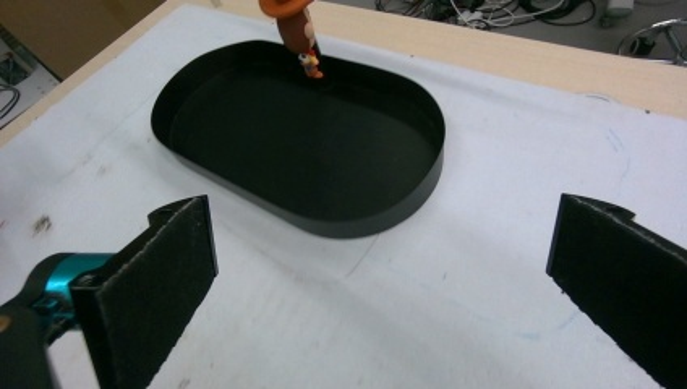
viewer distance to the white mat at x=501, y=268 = 22.7 cm
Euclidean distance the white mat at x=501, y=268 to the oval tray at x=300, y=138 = 19.8 cm
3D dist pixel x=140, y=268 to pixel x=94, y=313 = 1.0 cm
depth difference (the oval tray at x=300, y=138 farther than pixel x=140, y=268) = 25.9 cm
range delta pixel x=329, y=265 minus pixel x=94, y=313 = 19.8 cm
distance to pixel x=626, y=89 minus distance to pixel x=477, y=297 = 8.3 cm
